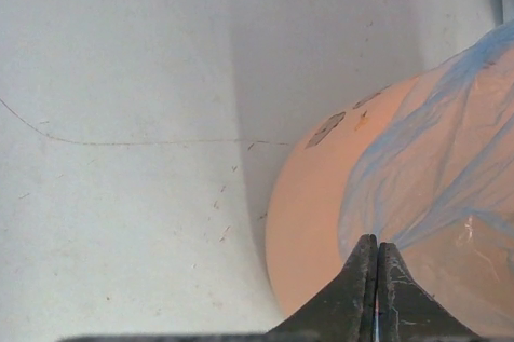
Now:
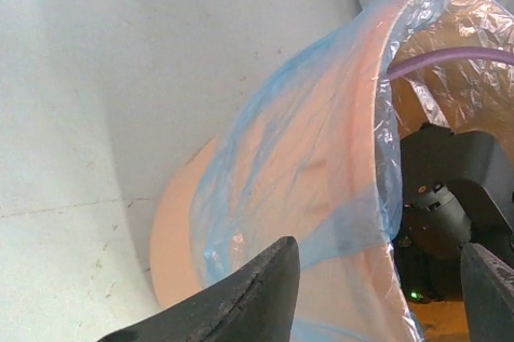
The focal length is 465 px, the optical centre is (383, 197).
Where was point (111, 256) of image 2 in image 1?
[229, 198]
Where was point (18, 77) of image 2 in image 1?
out of view
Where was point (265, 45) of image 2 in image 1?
out of view
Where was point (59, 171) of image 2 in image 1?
[188, 102]
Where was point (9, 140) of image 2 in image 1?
[144, 64]
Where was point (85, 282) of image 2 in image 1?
[203, 222]
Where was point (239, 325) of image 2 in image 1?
on the gripper
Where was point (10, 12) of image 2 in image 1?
out of view
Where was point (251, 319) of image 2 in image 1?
on the gripper
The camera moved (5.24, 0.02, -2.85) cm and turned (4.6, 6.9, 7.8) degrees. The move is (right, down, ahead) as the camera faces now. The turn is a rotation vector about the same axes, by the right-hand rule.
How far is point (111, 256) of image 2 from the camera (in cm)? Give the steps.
Match in image 1: (229, 198)
Lens distortion: small
Corrected for the turn = (229, 198) rotated by (-4.6, -6.9, -7.8) degrees = (167, 262)
Disparity in x = 167 - 111 = 56 px
Pixels from centre = 167 - 383 = -216 px
Depth = (focal length * move right - pixels from centre * move ahead) / disparity = (465 * 5.24 - (-216) * (-2.85)) / 56 = (2436.6 - 615.6) / 56 = 1821 / 56 = 32.5 cm
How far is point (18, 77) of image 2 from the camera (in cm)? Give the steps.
Match in image 1: out of view, so can't triangulate
Depth by eye ~ 29.6 cm
